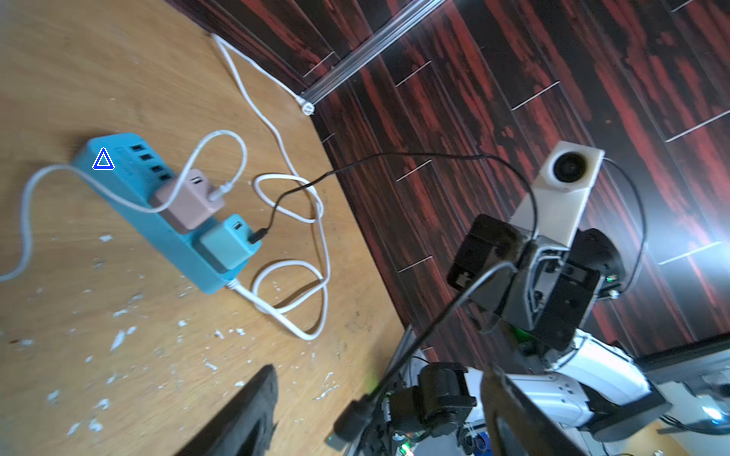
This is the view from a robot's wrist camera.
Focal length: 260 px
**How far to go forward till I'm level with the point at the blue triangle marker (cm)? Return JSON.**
{"result_cm": 15.3}

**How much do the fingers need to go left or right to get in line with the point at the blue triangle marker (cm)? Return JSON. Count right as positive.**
{"right_cm": -22.5}

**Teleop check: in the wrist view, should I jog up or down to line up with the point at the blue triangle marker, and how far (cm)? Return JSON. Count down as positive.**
{"down_cm": -4.3}

